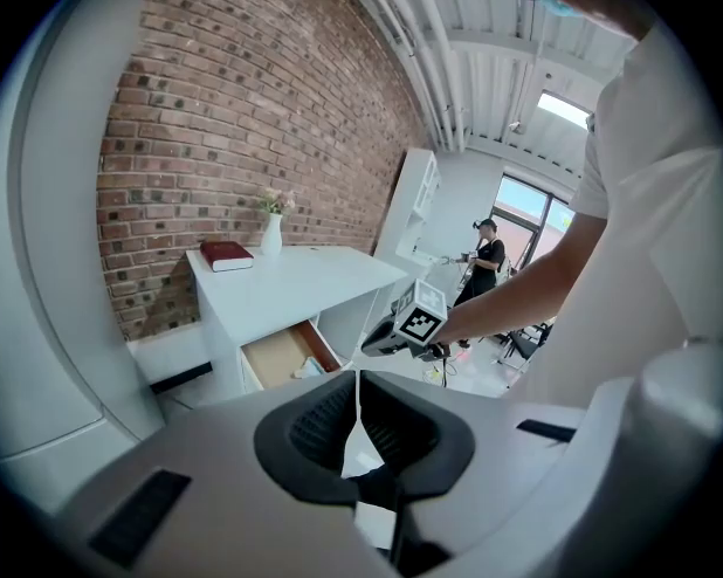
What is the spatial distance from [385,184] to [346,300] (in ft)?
5.762

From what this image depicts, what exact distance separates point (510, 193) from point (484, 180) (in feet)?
2.165

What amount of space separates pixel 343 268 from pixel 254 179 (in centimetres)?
71.8

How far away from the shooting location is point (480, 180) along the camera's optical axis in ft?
8.652

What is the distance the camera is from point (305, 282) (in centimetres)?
74.8

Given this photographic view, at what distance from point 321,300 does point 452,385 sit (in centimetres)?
169.5

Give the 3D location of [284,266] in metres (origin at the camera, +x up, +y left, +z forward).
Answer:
(0.113, 0.381, 0.831)

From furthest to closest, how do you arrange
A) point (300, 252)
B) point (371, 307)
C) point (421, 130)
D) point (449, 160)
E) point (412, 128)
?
point (449, 160), point (421, 130), point (412, 128), point (371, 307), point (300, 252)

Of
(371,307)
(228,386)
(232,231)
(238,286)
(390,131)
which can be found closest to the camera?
(238,286)

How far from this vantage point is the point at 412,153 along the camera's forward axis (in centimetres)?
179.0

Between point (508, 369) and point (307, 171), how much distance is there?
136.67 inches

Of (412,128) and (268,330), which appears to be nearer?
(268,330)

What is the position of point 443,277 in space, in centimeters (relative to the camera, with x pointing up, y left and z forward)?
(21.2, -160.4, 324.0)

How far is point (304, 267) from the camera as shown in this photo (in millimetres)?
899

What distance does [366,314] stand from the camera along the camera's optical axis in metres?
1.298

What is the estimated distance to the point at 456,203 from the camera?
2.935 meters

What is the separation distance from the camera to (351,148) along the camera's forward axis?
1194 millimetres

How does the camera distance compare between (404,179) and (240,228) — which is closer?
(240,228)

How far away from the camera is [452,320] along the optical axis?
0.980 feet

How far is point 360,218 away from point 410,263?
2.681ft

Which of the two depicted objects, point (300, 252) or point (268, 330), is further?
point (300, 252)

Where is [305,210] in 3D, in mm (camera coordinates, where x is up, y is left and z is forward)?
(563, 397, 1160)

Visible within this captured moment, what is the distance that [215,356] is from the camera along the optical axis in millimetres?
658
